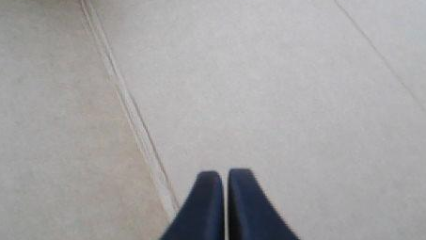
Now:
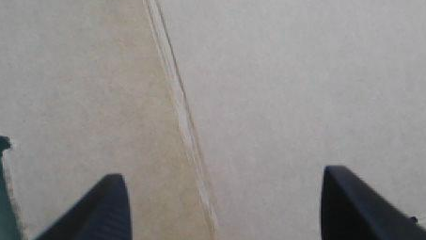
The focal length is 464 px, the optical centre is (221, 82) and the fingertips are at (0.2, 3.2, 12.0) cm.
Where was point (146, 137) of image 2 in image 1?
[127, 215]
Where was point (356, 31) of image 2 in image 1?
[324, 94]
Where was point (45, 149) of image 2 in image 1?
[18, 224]
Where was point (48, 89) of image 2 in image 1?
[22, 169]
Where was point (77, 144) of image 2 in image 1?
[53, 220]
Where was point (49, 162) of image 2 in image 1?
[22, 237]
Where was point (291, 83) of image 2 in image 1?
[271, 149]
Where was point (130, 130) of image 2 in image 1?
[110, 208]
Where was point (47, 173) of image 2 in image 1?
out of view
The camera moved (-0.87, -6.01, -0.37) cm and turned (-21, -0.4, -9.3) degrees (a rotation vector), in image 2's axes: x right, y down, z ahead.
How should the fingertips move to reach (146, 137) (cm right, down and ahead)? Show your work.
In image 1: (127, 215)
Lens distortion: small
With the camera's turn undone = (127, 215) rotated by (21, 0.4, 9.3) degrees = (127, 26)
Parallax in y = 26 - 137 = -111 px
Pixels from centre = 26 - 82 = -56 px
Depth = (focal length * move down - pixels from centre * move ahead) / parallax = (464 * (-6.01) - (-56) * (-0.37)) / (-111) = (-2788.64 - 20.72) / (-111) = -2809.36 / (-111) = 25.3 cm
Right of the camera = (x - centre x) * depth / focal length = (146 - 221) * 25.3 / 464 = -4.1 cm
Down from the camera = (y - centre y) * depth / focal length = (137 - 82) * 25.3 / 464 = 3.0 cm
From the fingertips = (right, down, depth) - fingertips = (-4.1, 3.0, 25.3) - (0.2, 3.2, 12.0) = (-4.3, -0.2, 13.3) cm
Between the fingers? no
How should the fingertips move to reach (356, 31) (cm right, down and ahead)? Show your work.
In image 1: (324, 94)
Lens distortion: small
With the camera's turn undone = (324, 94) rotated by (21, 0.4, 9.3) degrees = (344, -63)
Parallax in y = -63 - 31 = -94 px
Pixels from centre = -63 - 82 = -145 px
Depth = (focal length * move down - pixels from centre * move ahead) / parallax = (464 * (-6.01) - (-145) * (-0.37)) / (-94) = (-2788.64 - 53.65) / (-94) = -2842.29 / (-94) = 30.2 cm
Right of the camera = (x - centre x) * depth / focal length = (356 - 221) * 30.2 / 464 = 8.8 cm
Down from the camera = (y - centre y) * depth / focal length = (31 - 82) * 30.2 / 464 = -3.3 cm
From the fingertips = (right, down, depth) - fingertips = (8.8, -3.3, 30.2) - (0.2, 3.2, 12.0) = (8.6, -6.5, 18.2) cm
Between the fingers? no
